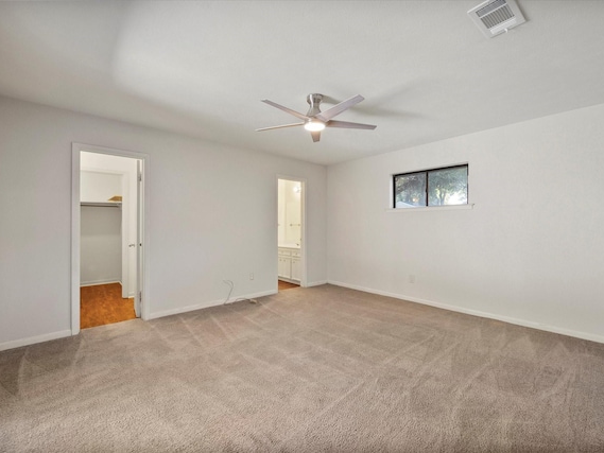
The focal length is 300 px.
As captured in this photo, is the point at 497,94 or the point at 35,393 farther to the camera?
the point at 497,94

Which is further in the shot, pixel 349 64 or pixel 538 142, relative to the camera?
pixel 538 142

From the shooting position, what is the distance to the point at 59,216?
10.8 feet

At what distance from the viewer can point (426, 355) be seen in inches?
107

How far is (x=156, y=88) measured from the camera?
2772mm

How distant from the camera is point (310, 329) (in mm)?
3475

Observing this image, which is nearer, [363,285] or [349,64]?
[349,64]

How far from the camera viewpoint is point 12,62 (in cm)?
236

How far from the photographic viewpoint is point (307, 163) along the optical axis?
575 centimetres

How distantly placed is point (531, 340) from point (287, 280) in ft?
14.4

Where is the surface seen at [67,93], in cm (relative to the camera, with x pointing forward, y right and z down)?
(292, -223, -127)

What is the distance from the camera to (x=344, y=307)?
438cm

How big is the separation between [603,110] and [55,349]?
5.99 metres

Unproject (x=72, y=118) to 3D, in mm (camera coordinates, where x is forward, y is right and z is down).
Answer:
(3383, -2531, -1200)

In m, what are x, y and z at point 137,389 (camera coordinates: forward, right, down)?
(2.24, -1.21, 1.21)

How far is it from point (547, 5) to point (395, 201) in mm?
3462

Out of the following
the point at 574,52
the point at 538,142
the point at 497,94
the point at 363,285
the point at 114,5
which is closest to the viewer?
the point at 114,5

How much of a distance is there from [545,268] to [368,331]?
7.11ft

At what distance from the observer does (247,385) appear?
2274mm

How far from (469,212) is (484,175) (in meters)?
0.52

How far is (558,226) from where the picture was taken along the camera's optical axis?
3.24 m

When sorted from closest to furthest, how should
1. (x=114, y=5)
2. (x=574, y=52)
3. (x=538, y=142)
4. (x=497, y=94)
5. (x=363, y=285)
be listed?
(x=114, y=5), (x=574, y=52), (x=497, y=94), (x=538, y=142), (x=363, y=285)

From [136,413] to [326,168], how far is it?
16.5ft
